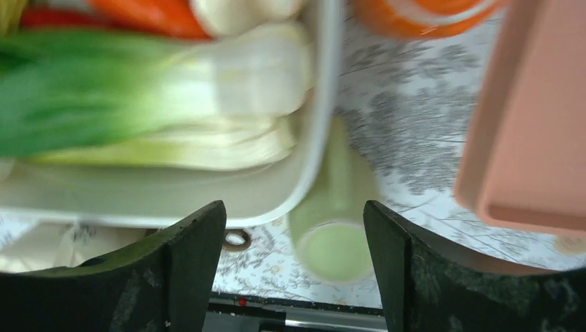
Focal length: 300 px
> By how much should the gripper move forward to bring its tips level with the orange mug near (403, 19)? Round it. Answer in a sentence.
It's 0.08 meters.
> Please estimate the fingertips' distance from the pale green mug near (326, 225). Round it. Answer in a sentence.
I'd put it at 0.05 meters.
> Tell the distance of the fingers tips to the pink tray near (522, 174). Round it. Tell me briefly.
Close to 0.23 meters.
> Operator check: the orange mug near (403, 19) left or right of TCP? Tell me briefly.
Right, judging by the image.
